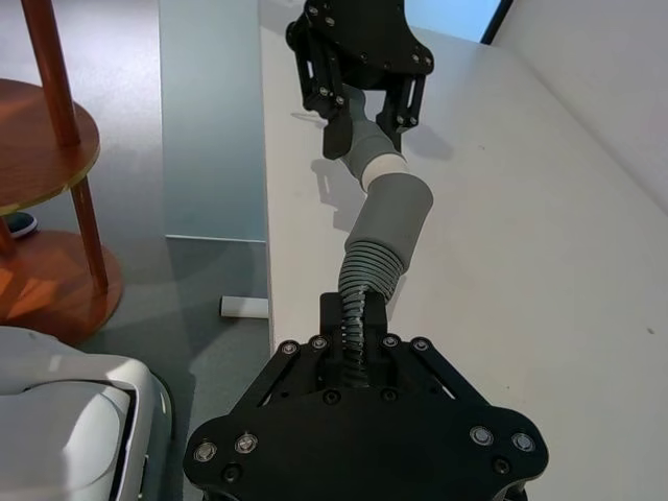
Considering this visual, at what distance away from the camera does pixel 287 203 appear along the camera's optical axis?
1.181 feet

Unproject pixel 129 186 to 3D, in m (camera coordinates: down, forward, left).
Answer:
(-0.221, 1.418, 0.715)

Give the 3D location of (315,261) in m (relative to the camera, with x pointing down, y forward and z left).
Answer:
(0.009, 0.320, 0.016)

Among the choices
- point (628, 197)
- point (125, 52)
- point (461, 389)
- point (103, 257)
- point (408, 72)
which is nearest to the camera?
point (461, 389)

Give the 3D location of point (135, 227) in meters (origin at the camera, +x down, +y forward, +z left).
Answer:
(-0.073, 1.309, 0.643)

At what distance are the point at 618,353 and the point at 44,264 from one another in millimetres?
1297

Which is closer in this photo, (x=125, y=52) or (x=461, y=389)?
(x=461, y=389)

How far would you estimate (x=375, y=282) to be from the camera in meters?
0.175

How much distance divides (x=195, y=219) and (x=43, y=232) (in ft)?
1.412

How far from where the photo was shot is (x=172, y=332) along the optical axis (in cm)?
109.3

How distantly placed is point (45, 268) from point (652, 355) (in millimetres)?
1307

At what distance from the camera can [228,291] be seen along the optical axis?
3.967ft

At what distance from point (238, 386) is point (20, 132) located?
72.8 centimetres

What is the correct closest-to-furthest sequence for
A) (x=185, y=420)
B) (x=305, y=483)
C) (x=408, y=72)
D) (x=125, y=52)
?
(x=305, y=483) < (x=408, y=72) < (x=185, y=420) < (x=125, y=52)

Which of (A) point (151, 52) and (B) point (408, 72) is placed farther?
(A) point (151, 52)

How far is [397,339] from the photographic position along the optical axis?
154mm

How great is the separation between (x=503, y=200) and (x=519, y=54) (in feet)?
1.921

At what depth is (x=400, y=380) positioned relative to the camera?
0.142 m

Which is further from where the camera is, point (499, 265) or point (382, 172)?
point (499, 265)

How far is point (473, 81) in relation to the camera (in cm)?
63.1

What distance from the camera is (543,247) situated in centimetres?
36.7

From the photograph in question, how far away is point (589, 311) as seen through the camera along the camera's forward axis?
32.5 centimetres

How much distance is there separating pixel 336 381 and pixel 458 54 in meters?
0.723
